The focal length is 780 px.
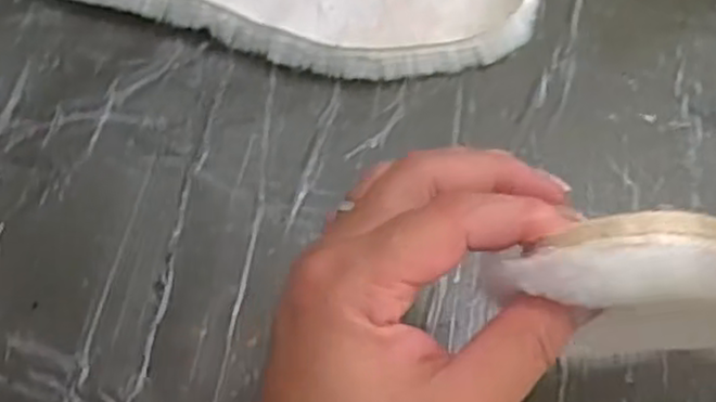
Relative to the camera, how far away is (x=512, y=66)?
423 millimetres

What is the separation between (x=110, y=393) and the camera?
0.373m

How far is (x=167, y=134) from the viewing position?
16.56 inches

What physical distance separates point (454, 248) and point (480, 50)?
0.738ft

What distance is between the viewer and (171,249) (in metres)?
0.399

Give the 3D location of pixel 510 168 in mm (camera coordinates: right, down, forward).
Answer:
(47, -10, 240)

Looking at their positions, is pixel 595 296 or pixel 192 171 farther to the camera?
pixel 192 171

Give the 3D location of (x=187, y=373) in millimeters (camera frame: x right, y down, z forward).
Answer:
(-80, 81, 377)

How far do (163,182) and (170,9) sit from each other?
0.096m

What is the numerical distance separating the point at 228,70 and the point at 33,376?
0.597ft

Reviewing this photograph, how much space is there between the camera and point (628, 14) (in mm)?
425

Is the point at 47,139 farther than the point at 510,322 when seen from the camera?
Yes

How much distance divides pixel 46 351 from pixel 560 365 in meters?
0.243

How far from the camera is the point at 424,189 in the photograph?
0.235 meters

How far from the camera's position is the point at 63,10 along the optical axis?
17.72 inches

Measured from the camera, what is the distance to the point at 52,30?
445 millimetres

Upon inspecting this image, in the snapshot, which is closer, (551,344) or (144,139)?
(551,344)

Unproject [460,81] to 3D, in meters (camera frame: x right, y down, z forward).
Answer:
(0.056, -0.065, 0.421)

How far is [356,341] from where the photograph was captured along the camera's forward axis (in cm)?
20.7

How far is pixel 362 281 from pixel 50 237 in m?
0.248

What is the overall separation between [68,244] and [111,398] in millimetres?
81
